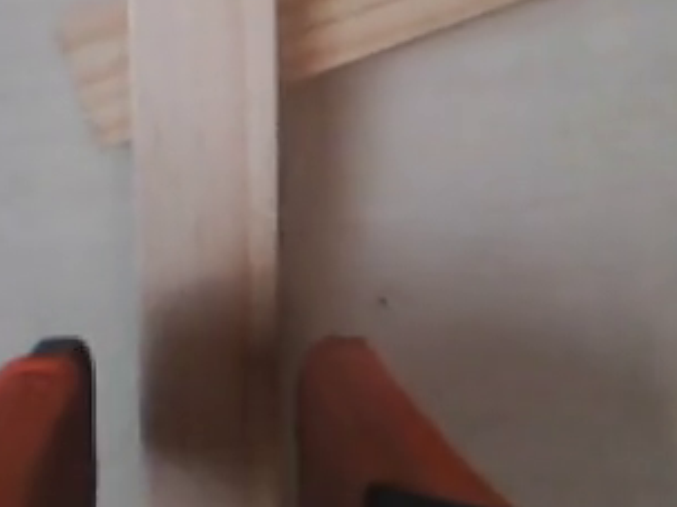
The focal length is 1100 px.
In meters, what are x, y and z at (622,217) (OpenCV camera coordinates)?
(0.035, -0.005, 0.146)

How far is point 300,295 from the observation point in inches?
5.65

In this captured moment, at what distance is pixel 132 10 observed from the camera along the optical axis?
12.3 centimetres

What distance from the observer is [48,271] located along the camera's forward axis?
14.1cm

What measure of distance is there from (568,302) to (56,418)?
0.075m

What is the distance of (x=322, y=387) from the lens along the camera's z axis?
0.107 m

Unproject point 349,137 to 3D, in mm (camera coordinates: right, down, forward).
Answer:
(2, -15, 141)

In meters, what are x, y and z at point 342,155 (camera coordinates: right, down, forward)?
(0.001, -0.013, 0.142)

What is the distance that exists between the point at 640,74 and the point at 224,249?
5.8 cm

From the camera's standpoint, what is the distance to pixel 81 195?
0.461 feet

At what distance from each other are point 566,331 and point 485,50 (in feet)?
0.122

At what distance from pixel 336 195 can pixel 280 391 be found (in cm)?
2.6

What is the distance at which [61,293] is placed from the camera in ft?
0.466

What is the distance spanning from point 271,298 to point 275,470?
0.066 ft

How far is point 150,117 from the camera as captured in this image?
4.91 inches

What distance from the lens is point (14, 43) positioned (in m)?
0.137

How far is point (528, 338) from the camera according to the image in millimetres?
147

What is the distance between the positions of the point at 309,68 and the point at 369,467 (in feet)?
0.187
